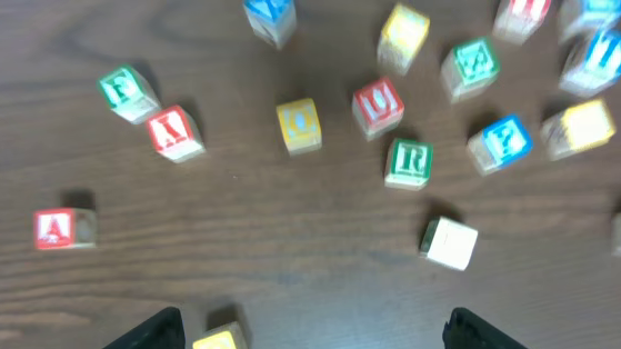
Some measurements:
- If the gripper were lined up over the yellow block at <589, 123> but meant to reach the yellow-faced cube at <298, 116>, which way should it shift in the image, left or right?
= left
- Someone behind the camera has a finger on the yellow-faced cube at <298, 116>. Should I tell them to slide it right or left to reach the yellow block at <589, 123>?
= right
